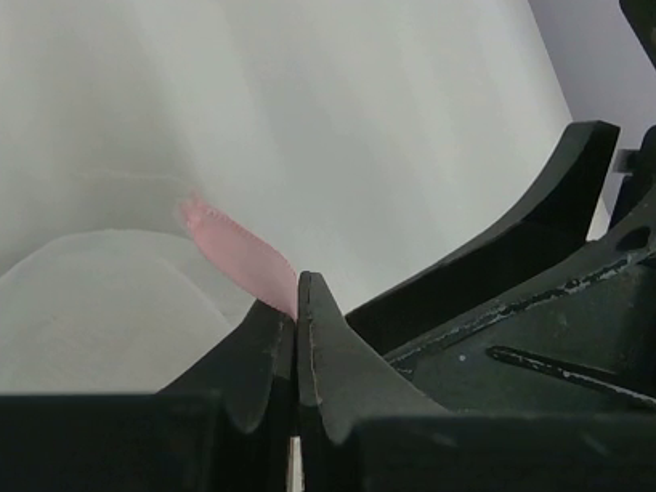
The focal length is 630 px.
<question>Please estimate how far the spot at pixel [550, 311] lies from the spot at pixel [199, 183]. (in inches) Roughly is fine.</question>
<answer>about 9 inches</answer>
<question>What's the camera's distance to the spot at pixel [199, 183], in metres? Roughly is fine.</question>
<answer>about 0.34 metres</answer>
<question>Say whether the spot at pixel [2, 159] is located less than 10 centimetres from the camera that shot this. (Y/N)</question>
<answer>N</answer>
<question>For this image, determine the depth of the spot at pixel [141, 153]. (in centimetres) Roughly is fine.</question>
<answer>about 32 centimetres</answer>
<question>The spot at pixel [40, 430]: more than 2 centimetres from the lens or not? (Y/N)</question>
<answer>Y</answer>
